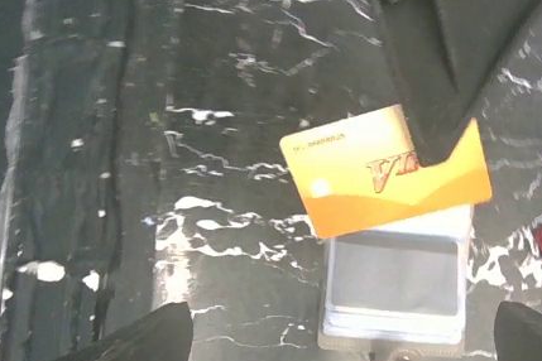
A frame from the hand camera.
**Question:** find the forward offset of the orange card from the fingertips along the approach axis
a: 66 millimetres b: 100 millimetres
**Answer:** b

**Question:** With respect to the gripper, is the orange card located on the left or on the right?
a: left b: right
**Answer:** b

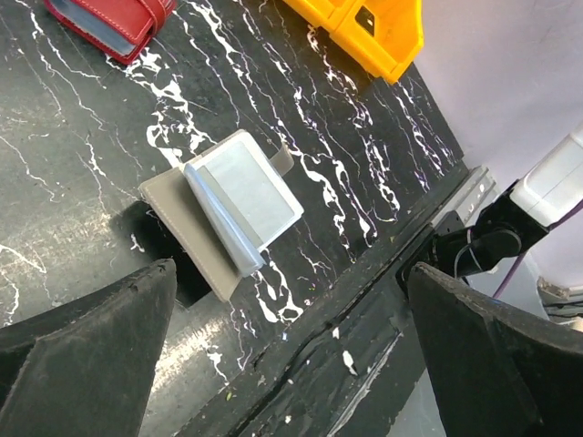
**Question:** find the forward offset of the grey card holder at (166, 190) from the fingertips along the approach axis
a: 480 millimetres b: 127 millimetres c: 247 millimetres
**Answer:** b

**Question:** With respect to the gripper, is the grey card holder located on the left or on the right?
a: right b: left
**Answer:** b

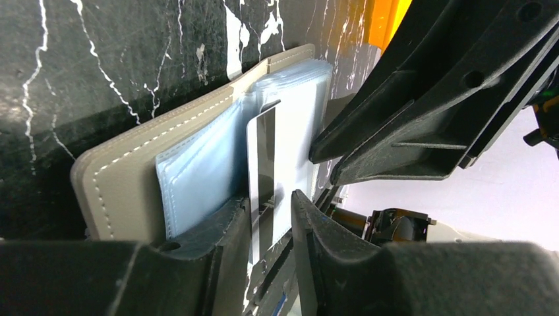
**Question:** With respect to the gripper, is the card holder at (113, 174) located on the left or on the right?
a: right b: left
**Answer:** b

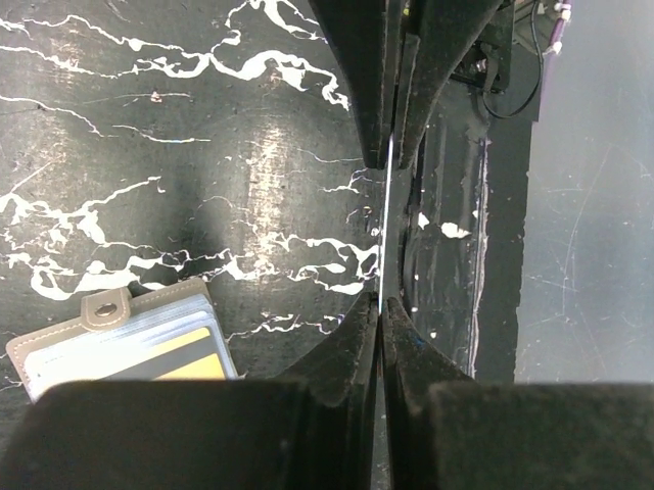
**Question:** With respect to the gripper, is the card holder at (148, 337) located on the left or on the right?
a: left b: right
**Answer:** a

